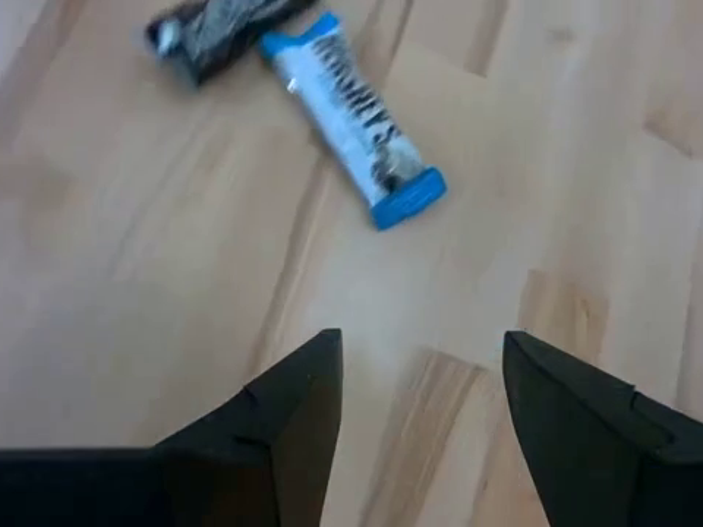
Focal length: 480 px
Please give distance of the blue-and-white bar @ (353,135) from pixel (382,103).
3.1 centimeters
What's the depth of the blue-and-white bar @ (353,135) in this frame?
18.6 centimeters
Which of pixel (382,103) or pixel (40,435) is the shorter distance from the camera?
Pixel (40,435)
